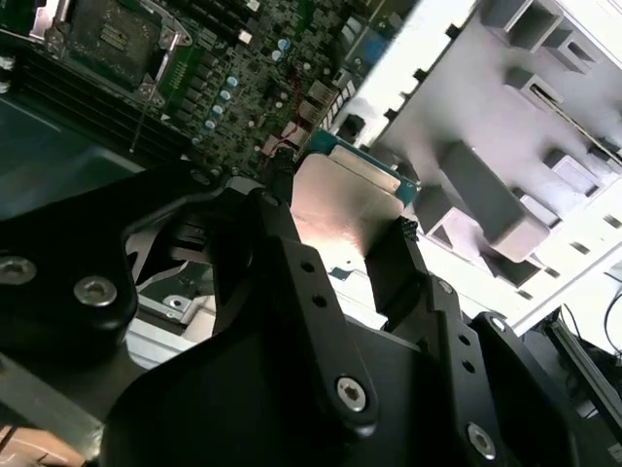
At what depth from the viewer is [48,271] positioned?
6.3 cm

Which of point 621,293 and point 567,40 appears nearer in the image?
point 567,40

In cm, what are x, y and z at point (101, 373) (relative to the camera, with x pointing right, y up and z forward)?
(-3.3, -2.2, 6.1)

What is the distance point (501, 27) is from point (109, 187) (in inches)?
11.43

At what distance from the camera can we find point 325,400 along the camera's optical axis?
59 mm

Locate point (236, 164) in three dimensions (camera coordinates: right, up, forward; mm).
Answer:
(-65, 60, 347)

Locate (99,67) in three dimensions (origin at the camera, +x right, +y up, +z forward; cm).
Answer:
(-16.6, 13.0, 30.2)

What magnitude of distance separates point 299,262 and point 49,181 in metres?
0.26

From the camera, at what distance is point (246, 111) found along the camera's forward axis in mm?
322

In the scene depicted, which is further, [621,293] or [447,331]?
[621,293]

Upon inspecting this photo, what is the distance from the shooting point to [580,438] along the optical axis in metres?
0.08

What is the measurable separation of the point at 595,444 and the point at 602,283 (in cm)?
160.8

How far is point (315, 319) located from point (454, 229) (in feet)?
1.18

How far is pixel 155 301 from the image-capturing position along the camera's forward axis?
237 mm

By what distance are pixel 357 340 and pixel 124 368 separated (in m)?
0.04

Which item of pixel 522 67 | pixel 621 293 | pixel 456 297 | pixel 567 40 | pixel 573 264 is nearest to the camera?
pixel 456 297

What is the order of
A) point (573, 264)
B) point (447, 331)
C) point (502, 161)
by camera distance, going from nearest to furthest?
point (447, 331), point (502, 161), point (573, 264)

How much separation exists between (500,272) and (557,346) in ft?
3.20

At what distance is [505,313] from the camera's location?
1.546 feet

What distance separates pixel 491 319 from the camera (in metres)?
0.11

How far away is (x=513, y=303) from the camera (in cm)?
46.3

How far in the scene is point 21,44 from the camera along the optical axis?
29.2 cm
